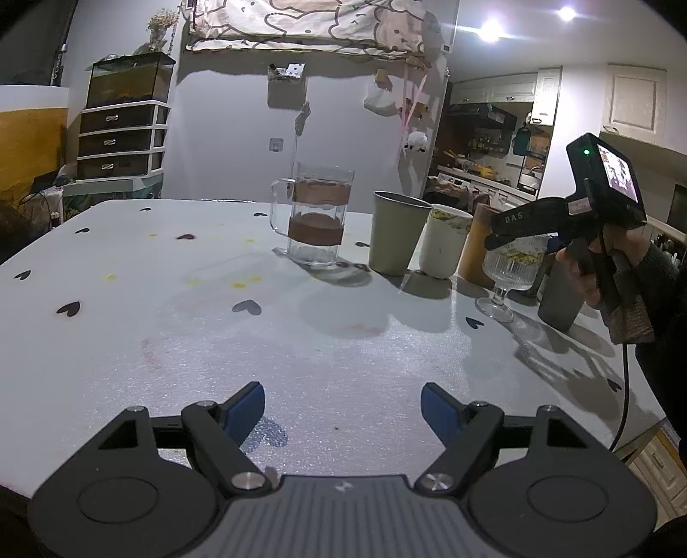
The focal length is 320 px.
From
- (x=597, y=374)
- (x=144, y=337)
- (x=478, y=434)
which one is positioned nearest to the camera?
(x=478, y=434)

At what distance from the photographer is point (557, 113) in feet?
4.763

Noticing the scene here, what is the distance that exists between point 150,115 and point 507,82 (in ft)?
8.786

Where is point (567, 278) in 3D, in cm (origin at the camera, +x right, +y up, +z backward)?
(29.6, 4.4, -34.6)

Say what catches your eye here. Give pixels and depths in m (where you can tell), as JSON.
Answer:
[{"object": "white tabletop", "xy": [335, 343], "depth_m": 0.267}, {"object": "ribbed stemmed glass cup", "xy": [512, 270]}]

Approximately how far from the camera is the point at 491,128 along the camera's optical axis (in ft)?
8.844

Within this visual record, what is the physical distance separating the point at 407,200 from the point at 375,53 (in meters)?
0.992

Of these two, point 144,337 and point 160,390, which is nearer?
point 160,390

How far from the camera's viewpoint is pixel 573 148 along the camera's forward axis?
20.4 cm

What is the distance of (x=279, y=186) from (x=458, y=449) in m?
0.394

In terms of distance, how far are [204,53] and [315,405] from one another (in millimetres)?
1339

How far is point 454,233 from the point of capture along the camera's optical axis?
402 millimetres

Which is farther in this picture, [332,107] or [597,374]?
[332,107]

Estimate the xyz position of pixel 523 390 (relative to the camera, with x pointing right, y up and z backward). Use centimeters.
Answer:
(16.2, -7.1, -24.9)

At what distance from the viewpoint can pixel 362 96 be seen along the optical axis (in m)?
1.059

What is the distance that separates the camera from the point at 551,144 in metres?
1.573

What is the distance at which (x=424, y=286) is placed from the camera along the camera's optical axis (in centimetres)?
40.9

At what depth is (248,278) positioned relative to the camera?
1.133 ft
